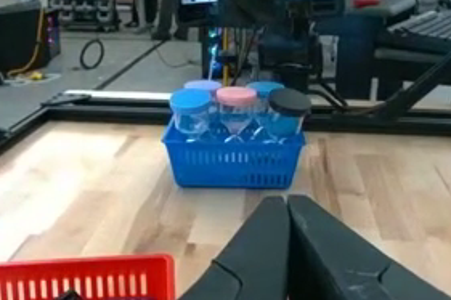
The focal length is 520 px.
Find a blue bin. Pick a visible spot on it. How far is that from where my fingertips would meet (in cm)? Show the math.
Where the fingertips would meet: pixel (287, 215), depth: about 11.0 cm
Blue bin: pixel (214, 166), depth: about 55.7 cm
Forward = object depth - fingertip depth = 55.7 - 11.0 = 44.7 cm
Right of the fingertips: about -3.6 cm
Down from the fingertips: about 2.5 cm
Distance = sqrt(forward^2 + right^2 + down^2) = sqrt(44.7^2 + (-3.6)^2 + 2.5^2) = 44.9 cm
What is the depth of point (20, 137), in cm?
69.7
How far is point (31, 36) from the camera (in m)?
4.21
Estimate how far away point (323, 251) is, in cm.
7.8
